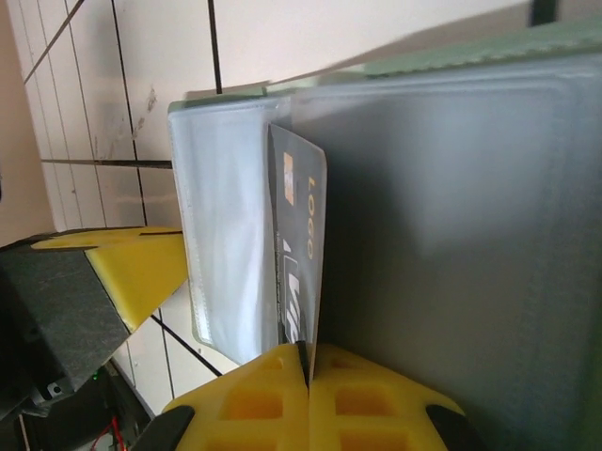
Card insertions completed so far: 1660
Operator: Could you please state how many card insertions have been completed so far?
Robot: 1660 card insertions
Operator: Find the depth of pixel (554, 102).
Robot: 0.055 metres
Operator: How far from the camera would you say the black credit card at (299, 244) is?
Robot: 0.090 metres
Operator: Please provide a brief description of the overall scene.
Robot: The image shows a close view of a gripper holding a dark card with printed lettering above an open holder with translucent plastic pockets and pale green edges. The holder rests on a white surface marked with dark lines. Further dark and yellow equipment and some red wiring are visible at the left.
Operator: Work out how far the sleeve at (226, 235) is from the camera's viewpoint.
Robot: 0.130 metres
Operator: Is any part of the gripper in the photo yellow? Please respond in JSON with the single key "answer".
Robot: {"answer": "yes"}
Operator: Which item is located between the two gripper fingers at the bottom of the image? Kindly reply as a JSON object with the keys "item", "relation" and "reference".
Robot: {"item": "dark card", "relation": "between", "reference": "gripper fingers"}
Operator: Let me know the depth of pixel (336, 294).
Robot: 0.096 metres
